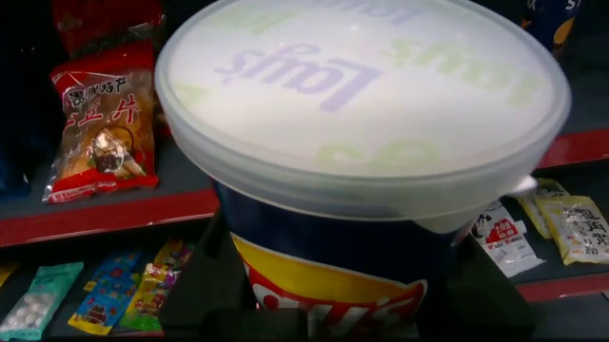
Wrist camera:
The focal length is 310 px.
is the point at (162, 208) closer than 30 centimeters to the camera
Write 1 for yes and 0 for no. 0
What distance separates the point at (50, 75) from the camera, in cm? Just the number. 53.0
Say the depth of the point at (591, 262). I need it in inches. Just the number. 26.8
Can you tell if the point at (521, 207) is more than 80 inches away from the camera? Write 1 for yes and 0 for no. 0
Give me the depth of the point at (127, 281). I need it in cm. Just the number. 81.4
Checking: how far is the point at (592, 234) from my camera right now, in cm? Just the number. 71.5
